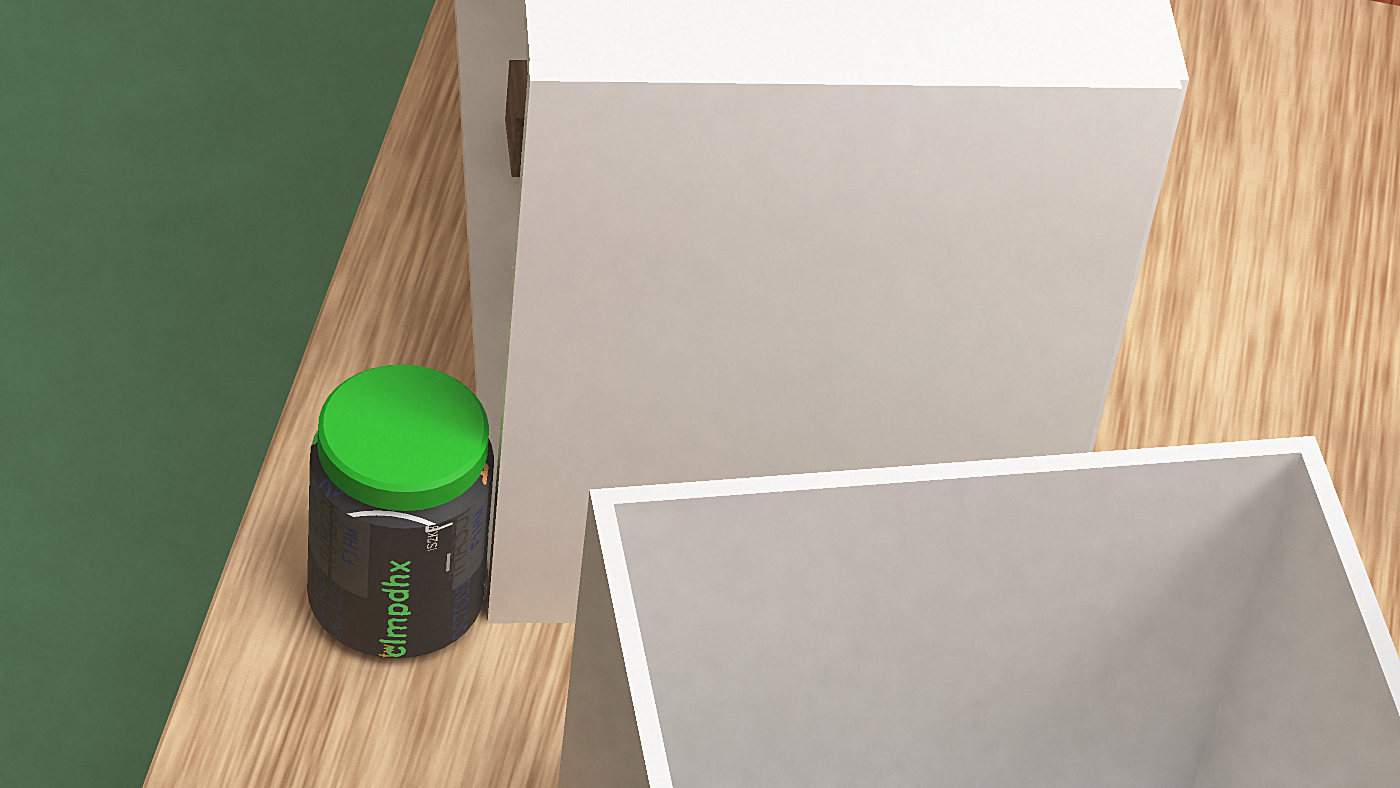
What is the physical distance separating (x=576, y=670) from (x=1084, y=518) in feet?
0.618

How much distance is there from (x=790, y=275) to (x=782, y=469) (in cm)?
10.9

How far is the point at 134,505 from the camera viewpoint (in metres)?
2.364

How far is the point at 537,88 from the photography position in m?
1.265

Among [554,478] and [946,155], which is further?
[554,478]

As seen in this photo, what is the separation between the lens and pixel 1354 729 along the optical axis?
1.255m

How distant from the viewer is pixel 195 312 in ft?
8.145

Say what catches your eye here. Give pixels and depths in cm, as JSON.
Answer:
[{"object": "jar", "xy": [399, 511], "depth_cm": 140.0}]

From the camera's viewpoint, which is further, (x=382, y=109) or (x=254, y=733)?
(x=382, y=109)

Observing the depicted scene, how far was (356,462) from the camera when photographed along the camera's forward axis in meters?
1.394

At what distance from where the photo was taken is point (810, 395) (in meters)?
1.396

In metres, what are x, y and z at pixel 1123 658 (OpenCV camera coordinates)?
(0.158, 0.098, 1.362)

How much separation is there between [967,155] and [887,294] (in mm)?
75

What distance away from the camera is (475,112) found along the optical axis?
1.670 metres

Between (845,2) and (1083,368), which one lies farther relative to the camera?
(1083,368)

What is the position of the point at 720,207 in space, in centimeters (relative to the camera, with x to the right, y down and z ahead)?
(0.7, -6.7, 131.6)

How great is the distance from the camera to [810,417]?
1406 millimetres

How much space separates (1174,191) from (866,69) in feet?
1.444
